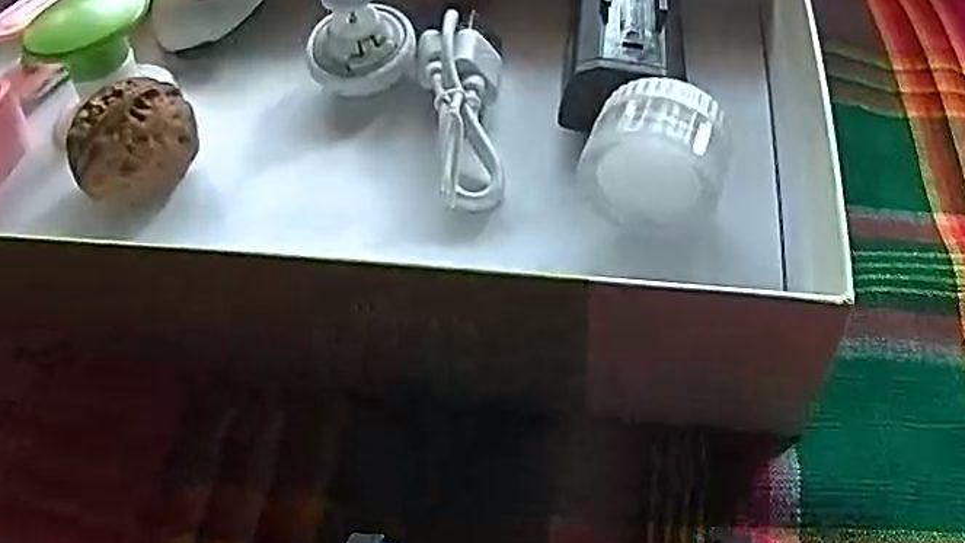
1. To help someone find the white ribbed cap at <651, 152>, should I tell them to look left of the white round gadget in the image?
no
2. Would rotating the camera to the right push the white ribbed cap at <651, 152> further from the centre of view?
no
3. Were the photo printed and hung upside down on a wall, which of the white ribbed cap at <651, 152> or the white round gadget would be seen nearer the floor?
the white round gadget
